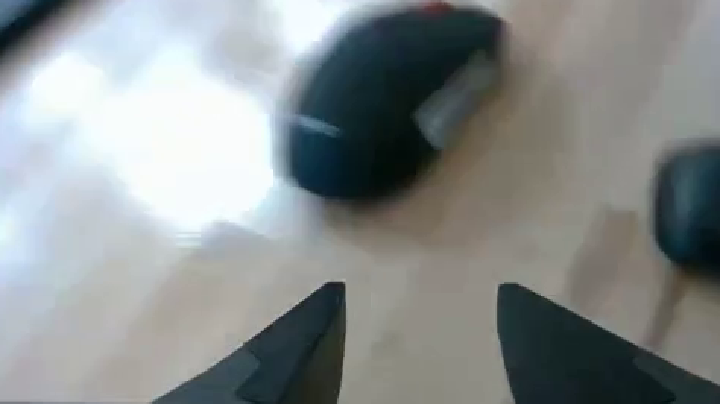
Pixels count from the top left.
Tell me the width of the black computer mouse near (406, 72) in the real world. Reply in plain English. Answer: About 58 mm across.
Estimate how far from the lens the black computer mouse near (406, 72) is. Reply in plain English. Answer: About 170 mm.
